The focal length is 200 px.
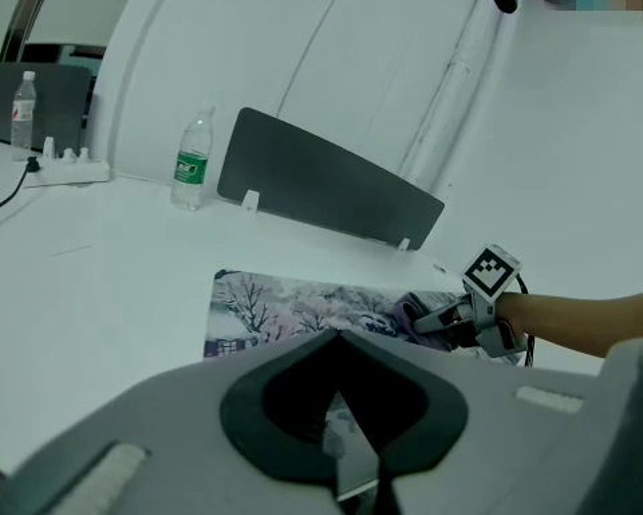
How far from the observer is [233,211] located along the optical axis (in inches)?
19.49

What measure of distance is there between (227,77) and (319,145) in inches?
13.29

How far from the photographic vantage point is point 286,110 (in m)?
0.510

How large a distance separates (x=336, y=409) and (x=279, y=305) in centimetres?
15.9

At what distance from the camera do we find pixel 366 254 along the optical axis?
61.1cm

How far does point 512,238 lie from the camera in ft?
2.077

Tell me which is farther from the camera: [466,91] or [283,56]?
[466,91]

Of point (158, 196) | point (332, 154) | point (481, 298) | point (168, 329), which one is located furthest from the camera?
point (332, 154)

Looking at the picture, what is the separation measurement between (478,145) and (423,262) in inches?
26.15

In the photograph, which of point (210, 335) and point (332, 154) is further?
point (332, 154)

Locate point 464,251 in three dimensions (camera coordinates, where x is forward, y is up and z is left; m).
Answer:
(0.819, 0.015, -0.665)

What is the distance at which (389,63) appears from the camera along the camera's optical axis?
48.3cm

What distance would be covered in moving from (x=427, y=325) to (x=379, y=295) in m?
0.137

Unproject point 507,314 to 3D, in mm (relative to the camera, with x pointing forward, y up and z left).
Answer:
(217, -88, -256)

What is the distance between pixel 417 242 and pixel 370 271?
0.418m

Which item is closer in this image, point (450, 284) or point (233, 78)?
point (233, 78)

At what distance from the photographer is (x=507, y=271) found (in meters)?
0.215

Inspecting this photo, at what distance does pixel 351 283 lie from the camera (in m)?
0.430

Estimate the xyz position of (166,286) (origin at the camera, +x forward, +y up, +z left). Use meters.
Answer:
(0.232, -0.041, 0.201)

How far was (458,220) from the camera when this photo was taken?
2.777 ft

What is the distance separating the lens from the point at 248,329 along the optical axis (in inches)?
9.45

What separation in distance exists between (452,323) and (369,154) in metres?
0.621

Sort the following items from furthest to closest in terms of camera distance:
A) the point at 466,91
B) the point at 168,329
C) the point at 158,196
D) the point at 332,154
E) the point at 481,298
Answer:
the point at 466,91, the point at 332,154, the point at 158,196, the point at 481,298, the point at 168,329
